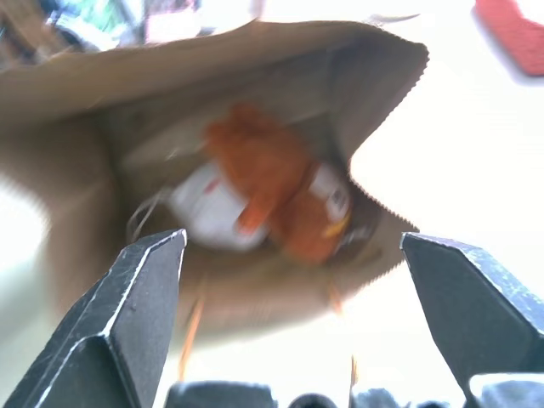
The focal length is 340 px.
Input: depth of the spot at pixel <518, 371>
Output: 6.1 cm
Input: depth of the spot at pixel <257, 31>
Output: 13.1 cm
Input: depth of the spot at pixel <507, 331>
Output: 6.2 cm
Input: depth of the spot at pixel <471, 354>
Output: 7.2 cm
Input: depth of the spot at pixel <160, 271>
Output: 8.1 cm
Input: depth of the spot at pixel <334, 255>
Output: 20.1 cm
